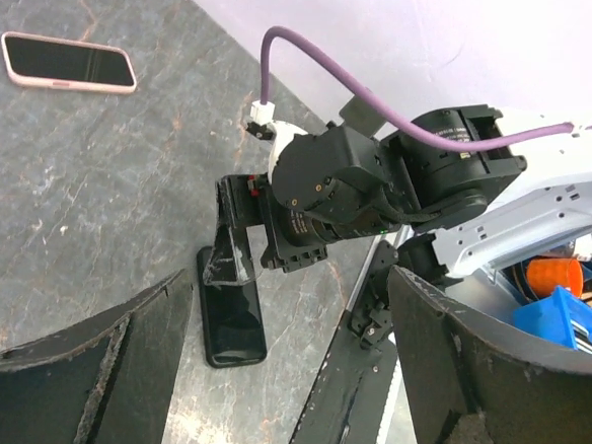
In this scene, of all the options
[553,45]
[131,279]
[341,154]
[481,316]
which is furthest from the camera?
[553,45]

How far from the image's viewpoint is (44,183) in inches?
17.33

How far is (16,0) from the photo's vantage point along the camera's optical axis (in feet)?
1.74

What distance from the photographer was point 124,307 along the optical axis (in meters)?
0.10

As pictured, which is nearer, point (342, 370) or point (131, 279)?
point (131, 279)

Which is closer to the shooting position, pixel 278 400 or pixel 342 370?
pixel 278 400

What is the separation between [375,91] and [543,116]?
0.49 metres

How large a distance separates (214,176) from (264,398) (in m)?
0.31

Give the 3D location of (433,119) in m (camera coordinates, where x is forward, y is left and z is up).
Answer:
(0.301, -0.104, 0.078)

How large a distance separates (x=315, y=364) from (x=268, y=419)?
99mm

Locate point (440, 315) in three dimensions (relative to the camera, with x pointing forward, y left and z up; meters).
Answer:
(0.095, -0.035, -0.022)

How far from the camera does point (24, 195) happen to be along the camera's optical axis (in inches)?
16.65

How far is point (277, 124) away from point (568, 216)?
32.8 cm

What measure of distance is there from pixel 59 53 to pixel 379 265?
1.841 ft

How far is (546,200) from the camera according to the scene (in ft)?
1.44

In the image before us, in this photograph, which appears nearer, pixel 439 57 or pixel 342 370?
pixel 342 370

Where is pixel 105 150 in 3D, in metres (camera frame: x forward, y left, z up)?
(0.501, 0.242, 0.091)

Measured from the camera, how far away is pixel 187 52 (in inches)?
26.29

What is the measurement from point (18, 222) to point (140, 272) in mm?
132

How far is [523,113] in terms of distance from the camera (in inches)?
12.27

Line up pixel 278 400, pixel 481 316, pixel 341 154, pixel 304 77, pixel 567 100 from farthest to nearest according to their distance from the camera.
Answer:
pixel 304 77, pixel 567 100, pixel 278 400, pixel 341 154, pixel 481 316

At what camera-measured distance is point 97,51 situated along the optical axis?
0.55 meters

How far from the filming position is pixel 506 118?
305mm
